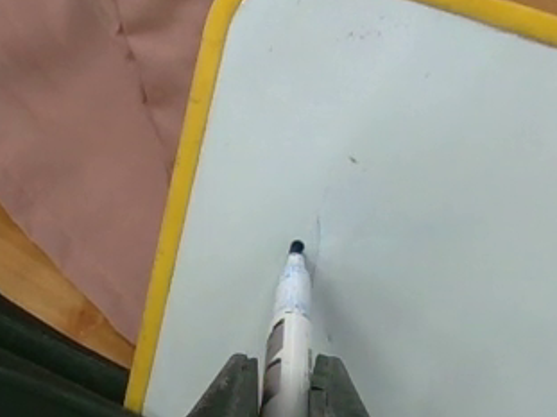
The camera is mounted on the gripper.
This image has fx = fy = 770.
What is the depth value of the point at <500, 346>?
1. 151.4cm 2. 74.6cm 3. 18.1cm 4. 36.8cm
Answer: 3.
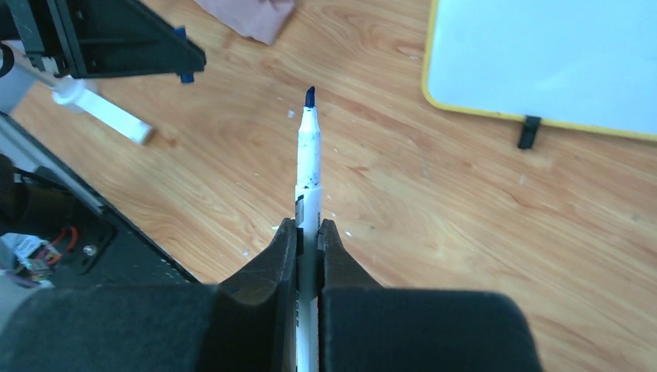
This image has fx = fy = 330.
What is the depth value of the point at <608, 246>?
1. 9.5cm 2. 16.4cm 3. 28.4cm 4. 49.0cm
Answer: 3.
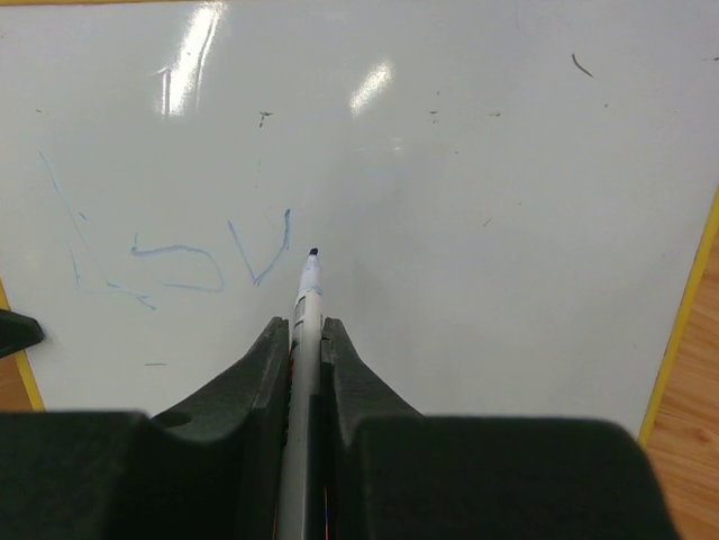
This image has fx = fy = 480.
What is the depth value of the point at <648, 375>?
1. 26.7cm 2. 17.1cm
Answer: 1.
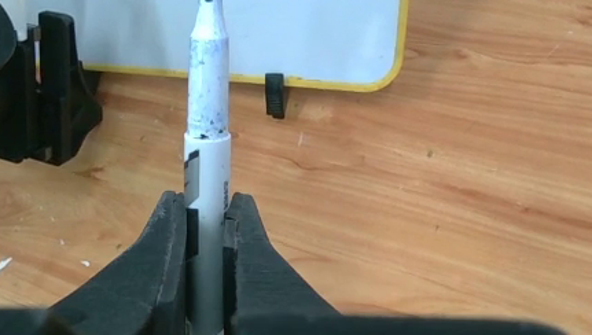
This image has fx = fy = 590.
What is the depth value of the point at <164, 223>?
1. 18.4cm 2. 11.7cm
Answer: 2.
